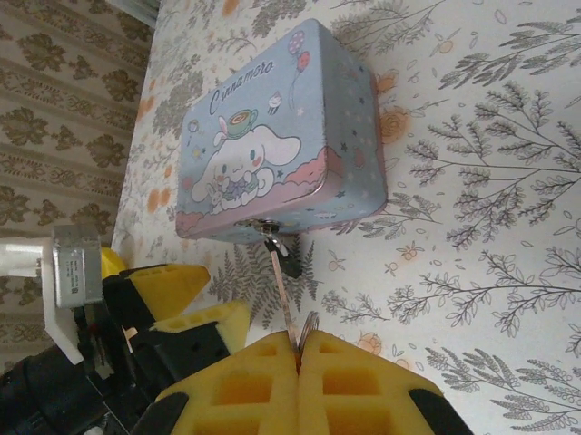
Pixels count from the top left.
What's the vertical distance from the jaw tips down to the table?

roughly 0.152 m

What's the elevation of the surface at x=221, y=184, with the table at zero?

roughly 0.074 m

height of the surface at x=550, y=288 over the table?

roughly 0.000 m

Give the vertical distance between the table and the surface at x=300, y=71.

roughly 0.075 m

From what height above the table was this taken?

roughly 0.225 m

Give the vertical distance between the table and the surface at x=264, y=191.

roughly 0.074 m

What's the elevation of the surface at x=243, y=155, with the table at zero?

roughly 0.074 m

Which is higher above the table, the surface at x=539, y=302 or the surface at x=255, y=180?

the surface at x=255, y=180

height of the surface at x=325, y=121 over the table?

roughly 0.073 m

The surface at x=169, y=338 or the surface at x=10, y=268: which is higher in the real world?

the surface at x=10, y=268

